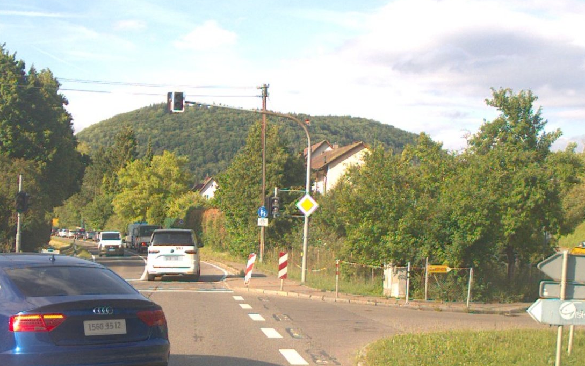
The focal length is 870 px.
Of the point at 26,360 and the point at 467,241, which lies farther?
the point at 467,241

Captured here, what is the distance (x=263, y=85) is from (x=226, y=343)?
38.8 meters

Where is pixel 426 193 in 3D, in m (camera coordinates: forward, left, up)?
(34.61, -5.22, -0.41)

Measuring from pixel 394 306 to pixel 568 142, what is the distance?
28.8ft

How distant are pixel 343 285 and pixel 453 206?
5254 mm

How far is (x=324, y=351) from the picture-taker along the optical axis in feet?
40.7

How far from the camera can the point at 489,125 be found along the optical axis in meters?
28.9

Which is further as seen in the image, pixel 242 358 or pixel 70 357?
pixel 242 358

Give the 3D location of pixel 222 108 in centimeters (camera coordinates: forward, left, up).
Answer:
(3048, 248, 248)

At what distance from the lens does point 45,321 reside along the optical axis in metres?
7.21

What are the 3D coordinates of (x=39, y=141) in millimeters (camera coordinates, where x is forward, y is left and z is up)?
(68072, 20164, 3193)

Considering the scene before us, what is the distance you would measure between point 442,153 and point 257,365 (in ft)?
61.1

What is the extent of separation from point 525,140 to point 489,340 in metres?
16.2

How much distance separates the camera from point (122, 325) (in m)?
7.66

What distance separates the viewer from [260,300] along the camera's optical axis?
22.7 meters

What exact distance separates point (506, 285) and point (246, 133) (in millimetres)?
28201

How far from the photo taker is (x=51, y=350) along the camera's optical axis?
7.15 metres

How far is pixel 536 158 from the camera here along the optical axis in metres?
29.5

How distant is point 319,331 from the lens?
15349 millimetres

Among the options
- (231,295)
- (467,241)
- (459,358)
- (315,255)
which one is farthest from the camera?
(315,255)

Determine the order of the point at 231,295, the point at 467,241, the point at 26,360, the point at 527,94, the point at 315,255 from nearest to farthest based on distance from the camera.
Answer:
the point at 26,360 → the point at 231,295 → the point at 467,241 → the point at 527,94 → the point at 315,255

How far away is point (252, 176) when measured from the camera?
52805mm

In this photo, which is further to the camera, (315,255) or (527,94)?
(315,255)
